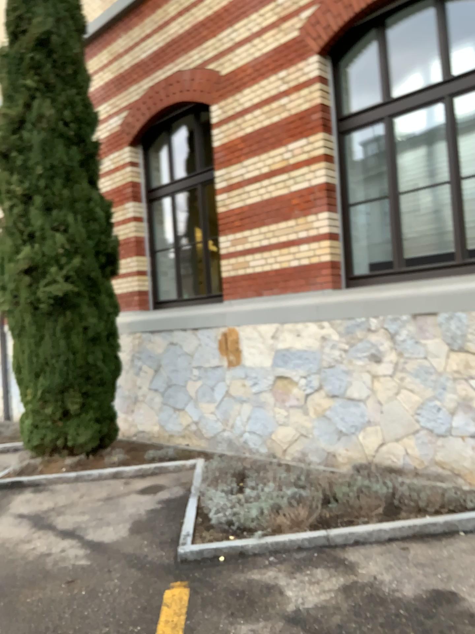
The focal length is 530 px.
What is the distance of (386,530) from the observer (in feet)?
11.7

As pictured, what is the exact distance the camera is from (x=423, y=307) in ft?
14.9

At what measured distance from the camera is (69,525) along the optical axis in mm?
4395

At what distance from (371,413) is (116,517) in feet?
7.88

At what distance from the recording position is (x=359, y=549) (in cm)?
341

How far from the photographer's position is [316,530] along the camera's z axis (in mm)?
3658

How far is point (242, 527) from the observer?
3.69m

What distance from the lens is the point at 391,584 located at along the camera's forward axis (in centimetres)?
295

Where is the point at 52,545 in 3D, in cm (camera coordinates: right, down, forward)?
(-139, 176, 400)

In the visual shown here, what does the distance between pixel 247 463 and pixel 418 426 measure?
1.51 m

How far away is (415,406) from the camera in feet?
15.0

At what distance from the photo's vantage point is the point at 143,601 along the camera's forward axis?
3.03 metres

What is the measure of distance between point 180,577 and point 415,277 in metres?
3.29

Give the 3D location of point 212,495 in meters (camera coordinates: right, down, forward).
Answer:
(-0.18, 1.44, 4.14)

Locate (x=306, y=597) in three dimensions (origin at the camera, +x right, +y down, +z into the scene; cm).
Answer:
(39, 157, 293)
